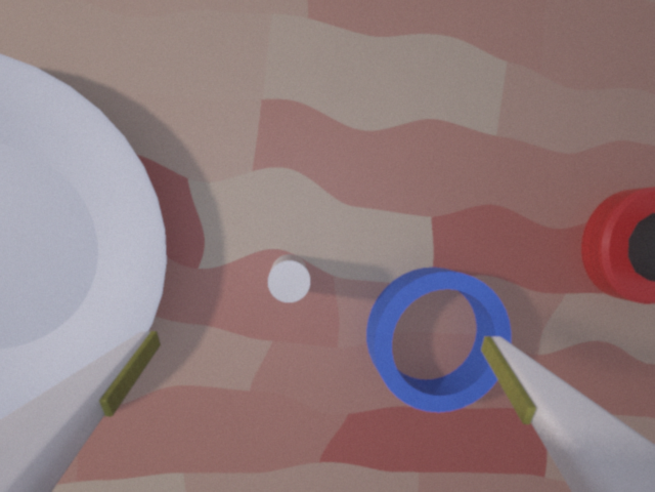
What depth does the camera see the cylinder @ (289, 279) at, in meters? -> 0.194m
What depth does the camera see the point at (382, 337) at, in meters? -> 0.220m
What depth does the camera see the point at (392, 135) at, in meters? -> 0.235m
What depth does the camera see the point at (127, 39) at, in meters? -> 0.210m
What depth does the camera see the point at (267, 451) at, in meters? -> 0.241m
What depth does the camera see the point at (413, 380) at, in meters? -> 0.244m
